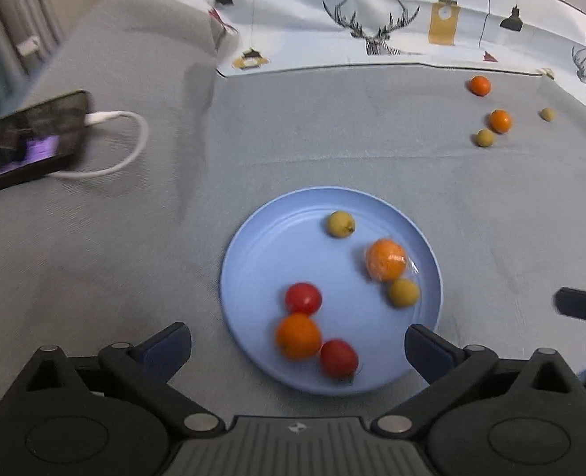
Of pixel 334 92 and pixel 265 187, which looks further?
pixel 334 92

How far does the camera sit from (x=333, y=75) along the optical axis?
0.483 metres

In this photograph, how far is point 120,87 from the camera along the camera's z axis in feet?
0.825

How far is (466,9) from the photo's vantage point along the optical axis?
0.479 metres

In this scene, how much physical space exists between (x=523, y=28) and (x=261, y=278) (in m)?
0.754

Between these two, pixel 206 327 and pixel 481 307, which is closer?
pixel 206 327

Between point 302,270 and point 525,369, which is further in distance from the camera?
point 302,270

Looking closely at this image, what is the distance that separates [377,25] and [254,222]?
49.8 cm

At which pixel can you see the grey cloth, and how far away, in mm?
(354,150), 400 mm

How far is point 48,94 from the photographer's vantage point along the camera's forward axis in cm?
20.9

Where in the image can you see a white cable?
(145, 131)

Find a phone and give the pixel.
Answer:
[21, 150]

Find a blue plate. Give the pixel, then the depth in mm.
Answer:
(265, 261), 306 mm

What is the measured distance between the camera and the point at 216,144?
1.284ft

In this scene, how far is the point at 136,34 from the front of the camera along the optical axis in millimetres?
284

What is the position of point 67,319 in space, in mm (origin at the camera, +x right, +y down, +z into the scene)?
(-134, 47, 158)

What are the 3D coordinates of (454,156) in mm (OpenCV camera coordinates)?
(219, -113, 403)

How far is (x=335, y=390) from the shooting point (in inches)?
9.38

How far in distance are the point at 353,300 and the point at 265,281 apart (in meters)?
0.082

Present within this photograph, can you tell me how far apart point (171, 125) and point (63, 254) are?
175 millimetres

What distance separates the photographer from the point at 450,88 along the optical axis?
478mm
